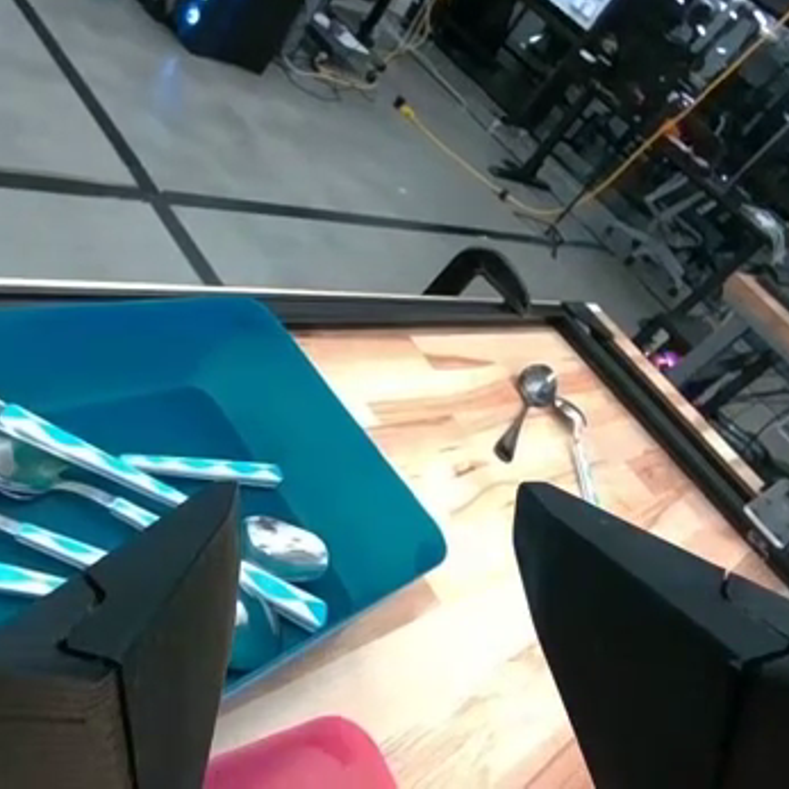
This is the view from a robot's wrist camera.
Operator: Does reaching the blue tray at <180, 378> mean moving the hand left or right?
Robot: Left.
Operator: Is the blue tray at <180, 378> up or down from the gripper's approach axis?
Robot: Down.
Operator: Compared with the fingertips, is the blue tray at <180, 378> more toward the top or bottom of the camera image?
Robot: Top.
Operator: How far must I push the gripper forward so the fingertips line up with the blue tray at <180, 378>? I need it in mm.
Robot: Roughly 308 millimeters.
